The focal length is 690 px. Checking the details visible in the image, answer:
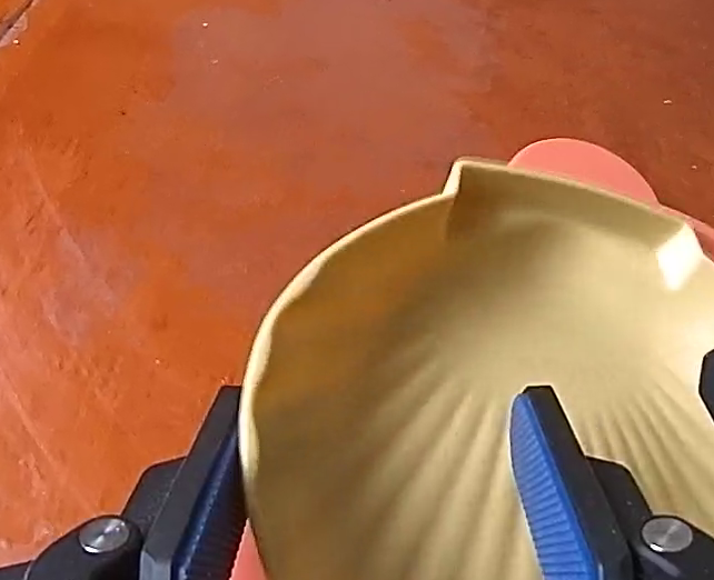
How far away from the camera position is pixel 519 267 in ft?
0.48

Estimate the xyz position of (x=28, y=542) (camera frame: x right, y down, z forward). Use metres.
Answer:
(-0.074, 0.058, 0.134)

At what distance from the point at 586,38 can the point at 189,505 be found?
0.24 metres

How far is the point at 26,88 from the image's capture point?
0.630 feet

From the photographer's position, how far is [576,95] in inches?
9.28

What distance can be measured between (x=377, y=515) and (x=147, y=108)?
0.14 m

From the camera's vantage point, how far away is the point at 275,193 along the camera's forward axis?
0.625 ft

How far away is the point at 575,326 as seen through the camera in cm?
14.7

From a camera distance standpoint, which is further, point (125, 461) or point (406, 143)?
point (406, 143)

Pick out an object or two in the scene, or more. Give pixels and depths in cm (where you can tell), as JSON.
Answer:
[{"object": "coral pink plate", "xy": [567, 162]}, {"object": "yellow shell-shaped plate", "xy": [467, 406], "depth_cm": 13.4}, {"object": "brown wooden table", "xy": [346, 28], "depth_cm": 22.9}]

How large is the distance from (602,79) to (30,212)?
0.681ft

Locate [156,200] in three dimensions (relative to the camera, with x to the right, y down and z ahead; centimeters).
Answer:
(-5.6, -2.4, 18.2)

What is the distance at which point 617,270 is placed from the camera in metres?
0.15

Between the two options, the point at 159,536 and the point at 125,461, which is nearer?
the point at 159,536

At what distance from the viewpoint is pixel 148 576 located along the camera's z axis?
7.6 cm

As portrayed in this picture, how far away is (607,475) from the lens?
0.09m

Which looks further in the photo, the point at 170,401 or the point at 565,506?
the point at 170,401

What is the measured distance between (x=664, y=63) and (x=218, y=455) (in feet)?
0.82
